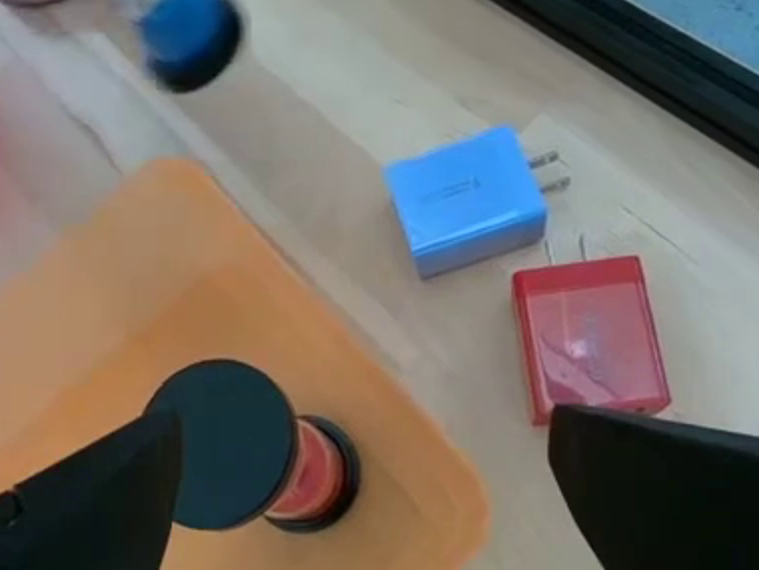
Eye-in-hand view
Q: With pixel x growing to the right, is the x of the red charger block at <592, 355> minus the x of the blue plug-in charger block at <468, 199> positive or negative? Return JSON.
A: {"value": "positive"}
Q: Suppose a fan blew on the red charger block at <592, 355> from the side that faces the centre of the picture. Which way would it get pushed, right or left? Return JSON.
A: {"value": "right"}
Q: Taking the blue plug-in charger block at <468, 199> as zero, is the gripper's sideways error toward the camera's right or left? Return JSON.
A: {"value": "left"}
